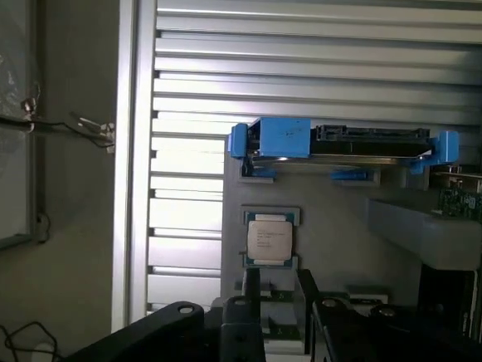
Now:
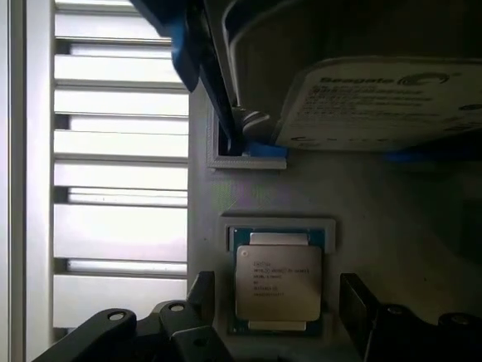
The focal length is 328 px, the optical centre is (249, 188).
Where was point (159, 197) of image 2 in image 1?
[207, 195]
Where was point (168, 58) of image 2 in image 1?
[213, 121]
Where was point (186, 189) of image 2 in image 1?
[222, 191]
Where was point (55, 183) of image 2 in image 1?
[151, 186]
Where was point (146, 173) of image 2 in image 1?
[200, 182]
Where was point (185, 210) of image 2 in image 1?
[221, 202]
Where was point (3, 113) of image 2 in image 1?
[124, 149]
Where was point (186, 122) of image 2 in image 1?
[222, 154]
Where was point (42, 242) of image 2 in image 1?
[143, 218]
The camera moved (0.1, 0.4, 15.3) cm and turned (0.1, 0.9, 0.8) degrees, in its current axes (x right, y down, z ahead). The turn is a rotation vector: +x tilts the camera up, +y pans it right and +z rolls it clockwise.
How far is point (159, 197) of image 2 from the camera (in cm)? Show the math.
In image 1: (207, 195)
Lens distortion: small
With the camera's turn undone = (207, 195) rotated by (-0.1, -0.9, -0.8) degrees = (202, 196)
Parallax in x = 202 - 159 = 43 px
Pixels from centre = 202 - 249 = -47 px
Depth = (focal length * move right - pixels from centre * move ahead) / parallax = (328 * 0.1 - (-47) * 15.3) / 43 = (32.8 - (-719.1)) / 43 = 751.9 / 43 = 17.5 cm
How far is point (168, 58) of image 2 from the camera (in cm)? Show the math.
In image 1: (213, 121)
Lens distortion: small
With the camera's turn undone = (213, 121) rotated by (-0.1, -0.9, -0.8) degrees = (207, 122)
Parallax in y = 122 - 58 = 64 px
Pixels from centre = 122 - 188 = -66 px
Depth = (focal length * move down - pixels from centre * move ahead) / parallax = (328 * 0.4 - (-66) * 15.3) / 64 = (131.2 - (-1009.8)) / 64 = 1141 / 64 = 17.8 cm
